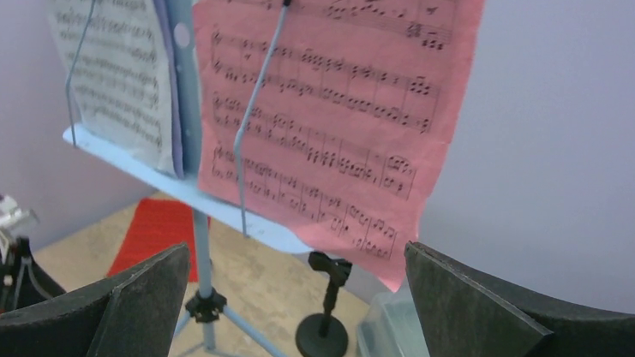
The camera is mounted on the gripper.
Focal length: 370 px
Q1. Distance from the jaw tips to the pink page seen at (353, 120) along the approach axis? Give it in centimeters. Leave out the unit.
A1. 11.8

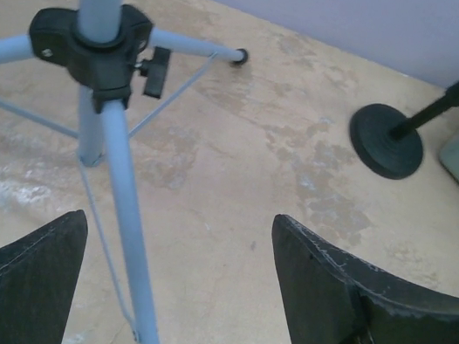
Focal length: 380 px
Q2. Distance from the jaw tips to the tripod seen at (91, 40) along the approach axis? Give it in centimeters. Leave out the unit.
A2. 8.0

